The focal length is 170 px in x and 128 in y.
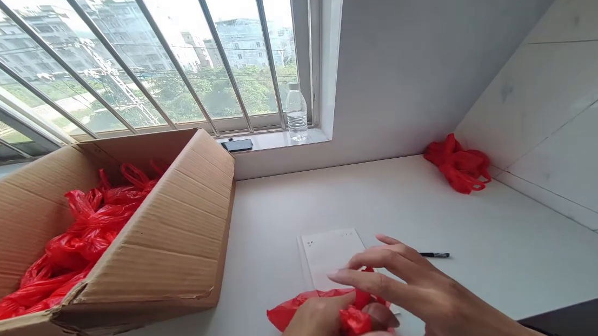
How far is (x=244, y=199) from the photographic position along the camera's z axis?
0.62m

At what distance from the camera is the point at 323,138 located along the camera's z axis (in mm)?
635

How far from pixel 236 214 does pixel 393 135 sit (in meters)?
0.71

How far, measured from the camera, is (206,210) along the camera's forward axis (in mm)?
316

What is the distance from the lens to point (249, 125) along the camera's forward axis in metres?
0.67

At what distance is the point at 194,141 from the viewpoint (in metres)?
0.41

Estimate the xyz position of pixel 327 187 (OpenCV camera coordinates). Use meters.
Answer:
(0.104, 0.099, 0.622)

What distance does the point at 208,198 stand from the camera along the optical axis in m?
0.34

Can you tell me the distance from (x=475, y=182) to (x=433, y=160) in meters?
0.17

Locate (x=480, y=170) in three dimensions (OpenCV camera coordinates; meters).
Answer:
(0.634, 0.011, 0.584)

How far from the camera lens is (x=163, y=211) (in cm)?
24.4

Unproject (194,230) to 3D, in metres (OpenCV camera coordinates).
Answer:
(-0.169, 0.134, 0.271)

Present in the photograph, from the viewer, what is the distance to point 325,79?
556 mm

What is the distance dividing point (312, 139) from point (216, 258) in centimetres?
52.9

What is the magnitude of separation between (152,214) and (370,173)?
2.037 feet

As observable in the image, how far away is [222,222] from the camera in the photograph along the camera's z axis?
337mm
